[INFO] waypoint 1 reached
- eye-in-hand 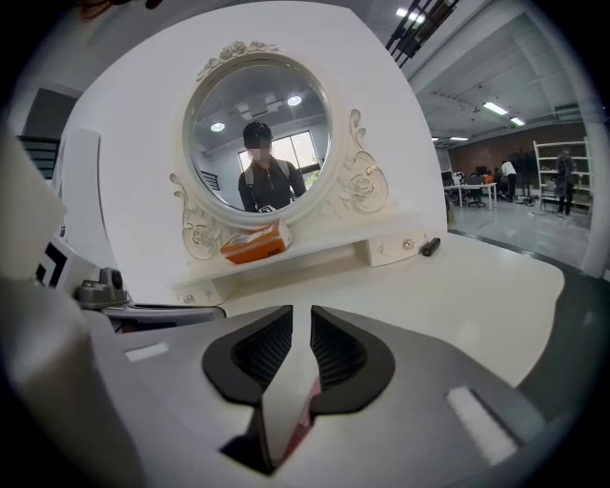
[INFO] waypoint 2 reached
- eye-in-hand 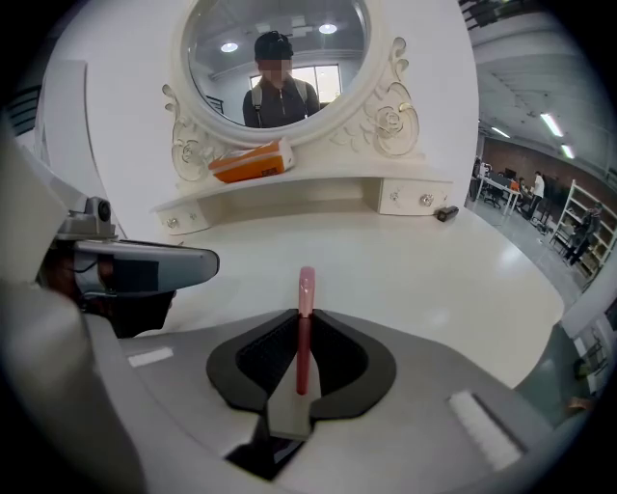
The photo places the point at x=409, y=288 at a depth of 5.4 in.
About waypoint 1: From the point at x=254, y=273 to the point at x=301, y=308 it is 9.0 in.
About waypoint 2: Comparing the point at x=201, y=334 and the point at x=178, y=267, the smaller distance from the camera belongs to the point at x=178, y=267.
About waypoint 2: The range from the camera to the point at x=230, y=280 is 6.9 in.
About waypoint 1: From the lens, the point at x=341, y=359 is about 2.7 in away.
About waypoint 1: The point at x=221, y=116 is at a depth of 13.6 in.
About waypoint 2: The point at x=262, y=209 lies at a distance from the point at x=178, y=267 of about 11.8 in.
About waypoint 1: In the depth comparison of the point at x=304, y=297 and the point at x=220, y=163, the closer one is the point at x=304, y=297.
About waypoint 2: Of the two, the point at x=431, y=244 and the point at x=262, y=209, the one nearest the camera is the point at x=431, y=244.
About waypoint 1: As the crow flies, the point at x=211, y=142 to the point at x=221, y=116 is 3.8 in.
